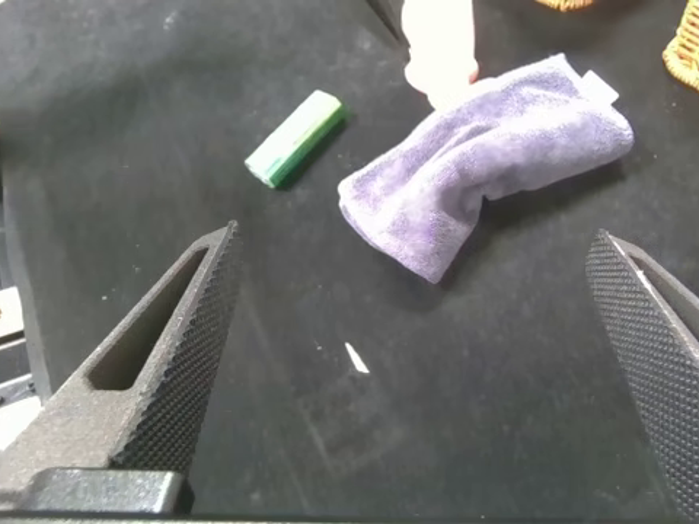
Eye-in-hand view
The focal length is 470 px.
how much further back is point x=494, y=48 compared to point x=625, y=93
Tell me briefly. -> Something like 5.3 centimeters.
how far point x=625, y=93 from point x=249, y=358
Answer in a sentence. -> It's about 29.9 centimeters.
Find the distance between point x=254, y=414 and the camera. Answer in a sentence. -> It's roughly 28.2 centimeters from the lens.
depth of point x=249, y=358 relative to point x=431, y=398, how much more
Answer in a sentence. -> It's 4.5 centimeters farther away.
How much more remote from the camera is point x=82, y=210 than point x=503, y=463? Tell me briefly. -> by 18.1 centimeters
